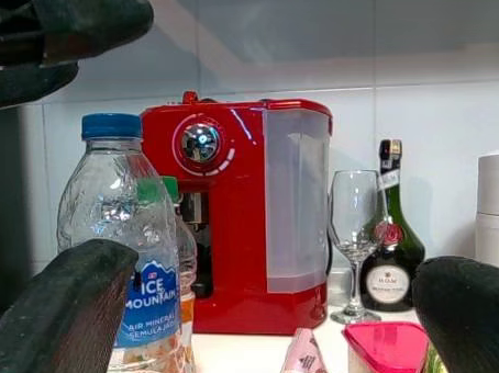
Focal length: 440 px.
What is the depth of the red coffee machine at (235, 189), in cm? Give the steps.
True span ≈ 27.6 cm
Edges: (233, 333), (237, 102)
Apparent span = √((237 - 233)² + (333 - 102)²) = 231 px
Distance from the camera = focal length · true span / apparent span = 440 · 27.6 / 231 = 52.6 cm
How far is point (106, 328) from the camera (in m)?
0.083
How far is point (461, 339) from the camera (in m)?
0.084
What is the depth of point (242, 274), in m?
0.531
